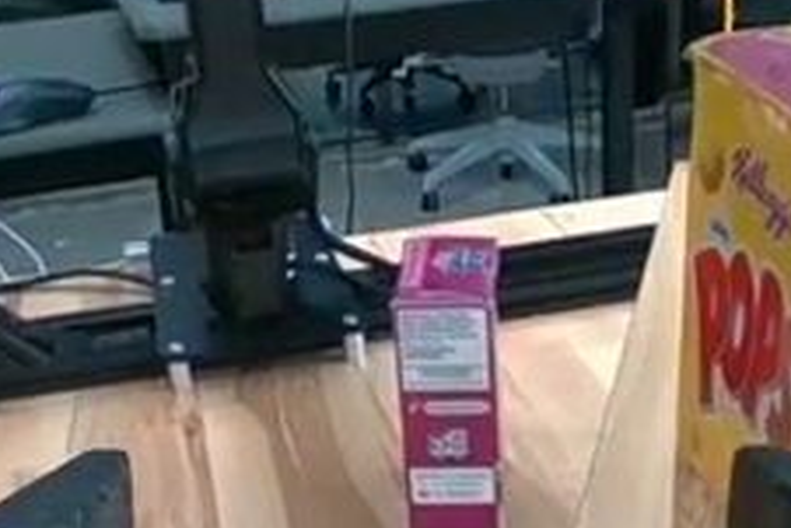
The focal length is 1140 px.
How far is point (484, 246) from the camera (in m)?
0.514
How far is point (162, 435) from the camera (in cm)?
63.1
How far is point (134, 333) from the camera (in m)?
0.718
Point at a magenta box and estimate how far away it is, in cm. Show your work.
Pixel: (449, 264)
Edge pixels: (400, 386), (498, 386)
Size in the image = 498 - 400 = 98 px
True size ≈ 4.2 cm
Distance from the camera = focal length × true size / size in the image = 1140 × 4.2 / 98 = 48.9 cm
